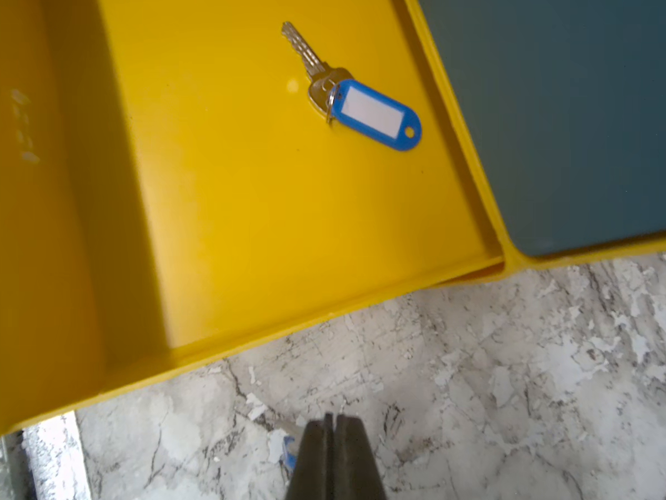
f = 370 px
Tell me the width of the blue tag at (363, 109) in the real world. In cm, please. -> 2.1 cm
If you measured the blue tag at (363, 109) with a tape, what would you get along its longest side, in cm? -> 4.8 cm
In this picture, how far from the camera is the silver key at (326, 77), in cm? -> 18.7 cm
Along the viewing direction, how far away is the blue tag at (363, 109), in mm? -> 186 mm
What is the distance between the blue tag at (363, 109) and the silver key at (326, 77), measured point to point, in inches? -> 1.0 in
